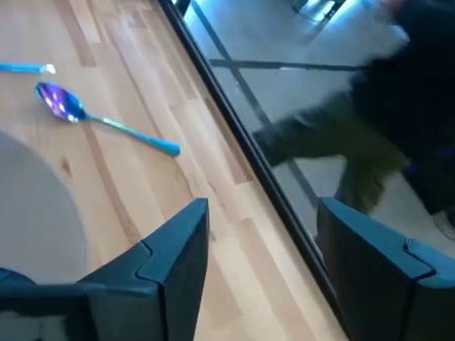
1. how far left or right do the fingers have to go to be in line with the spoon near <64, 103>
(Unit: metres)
0.24 metres left
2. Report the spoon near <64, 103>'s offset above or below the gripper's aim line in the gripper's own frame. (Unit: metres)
0.03 metres down
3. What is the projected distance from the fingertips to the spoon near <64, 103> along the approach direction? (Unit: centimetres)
around 33 centimetres
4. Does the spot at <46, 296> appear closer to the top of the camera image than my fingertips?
no
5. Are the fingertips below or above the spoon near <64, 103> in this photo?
below
